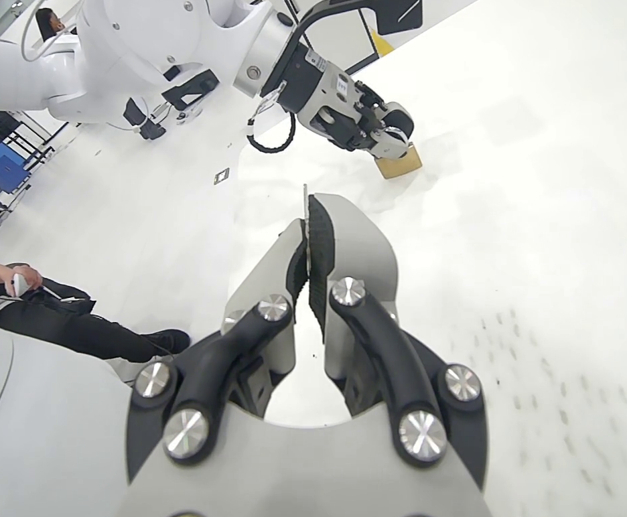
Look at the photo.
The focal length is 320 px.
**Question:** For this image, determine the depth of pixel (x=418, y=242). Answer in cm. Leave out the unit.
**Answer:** 30.4

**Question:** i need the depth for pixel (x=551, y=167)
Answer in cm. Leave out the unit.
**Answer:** 27.5

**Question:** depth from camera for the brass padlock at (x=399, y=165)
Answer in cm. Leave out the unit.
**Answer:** 35.3

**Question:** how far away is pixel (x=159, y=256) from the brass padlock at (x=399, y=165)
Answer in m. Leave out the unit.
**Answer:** 1.922

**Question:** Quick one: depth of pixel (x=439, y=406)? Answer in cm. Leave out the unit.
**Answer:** 7.3

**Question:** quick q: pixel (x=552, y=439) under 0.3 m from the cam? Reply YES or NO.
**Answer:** YES

